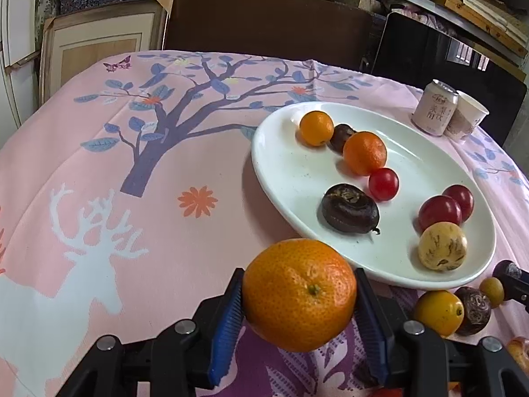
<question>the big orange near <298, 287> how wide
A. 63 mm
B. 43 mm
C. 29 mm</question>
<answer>B</answer>
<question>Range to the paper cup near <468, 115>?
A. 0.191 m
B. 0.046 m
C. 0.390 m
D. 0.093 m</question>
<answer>C</answer>
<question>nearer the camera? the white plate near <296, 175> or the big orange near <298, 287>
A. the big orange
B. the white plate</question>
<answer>A</answer>
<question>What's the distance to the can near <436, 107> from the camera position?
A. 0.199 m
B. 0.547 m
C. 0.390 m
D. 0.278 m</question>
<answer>C</answer>
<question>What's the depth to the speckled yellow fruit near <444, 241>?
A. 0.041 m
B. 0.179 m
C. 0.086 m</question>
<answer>B</answer>
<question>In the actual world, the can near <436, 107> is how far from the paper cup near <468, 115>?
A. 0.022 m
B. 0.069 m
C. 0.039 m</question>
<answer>B</answer>
